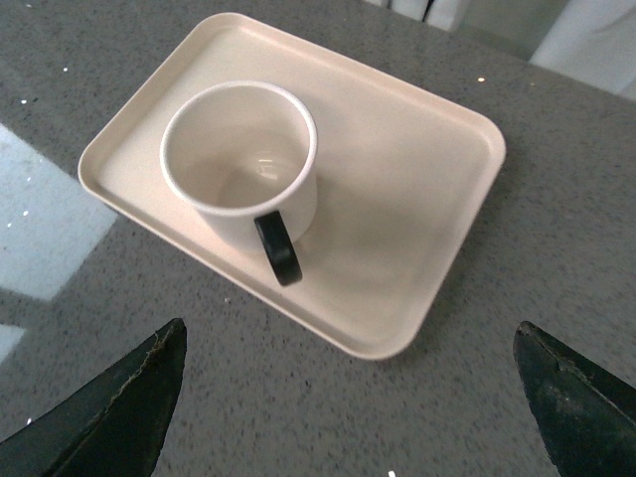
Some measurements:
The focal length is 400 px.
> Under 430 millimetres from the camera, the spot at (422, 330)? Reply YES or NO.
YES
> Need depth of the spot at (356, 32) from the camera. A rough figure will do. Say it as you would aloud.
three hundred eighty-nine millimetres
> What distance separates the spot at (526, 242) from the camera? A rough figure will do. Say it as you would aloud.
three hundred one millimetres
> How much is the distance from the spot at (192, 433) to the spot at (526, 242)? A rough figure will do. Say it as you would aloud.
two hundred seventy-seven millimetres
> Figure out whether the spot at (434, 238) or the spot at (192, 433) is nearer the camera.
the spot at (192, 433)
> Give me the direct distance from the spot at (273, 289) to the spot at (307, 251). A rough figure will do. Say it as you would aloud.
thirty-nine millimetres
> Estimate the distance that separates the spot at (434, 238) and the spot at (356, 32). A rough figure will do. Say it as you would aloud.
two hundred twenty-nine millimetres
